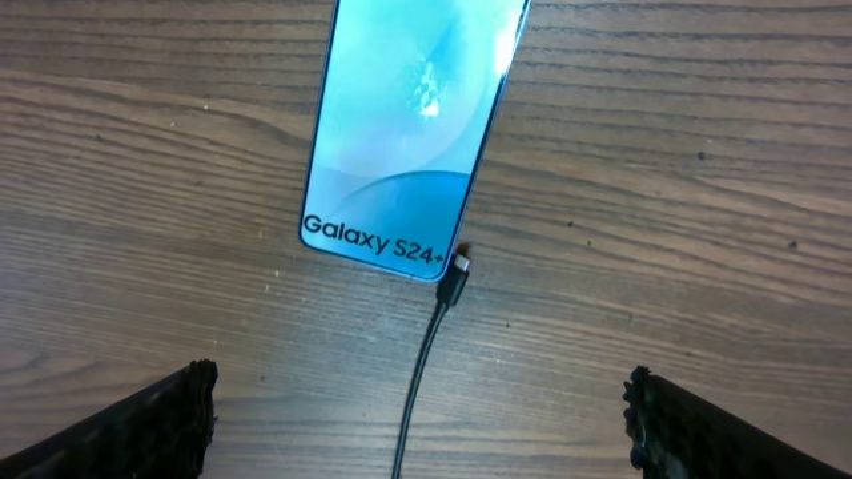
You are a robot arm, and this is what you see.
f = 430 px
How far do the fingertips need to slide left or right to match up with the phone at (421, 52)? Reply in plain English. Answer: Estimate: 0.2 cm left.
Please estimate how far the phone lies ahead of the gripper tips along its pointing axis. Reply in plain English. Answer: The phone: 12.3 cm.
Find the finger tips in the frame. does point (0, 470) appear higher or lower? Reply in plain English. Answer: Point (0, 470) is lower in the frame.
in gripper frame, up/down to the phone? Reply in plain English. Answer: Estimate: 6.3 cm up.
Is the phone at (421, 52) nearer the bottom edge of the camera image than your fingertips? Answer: No.
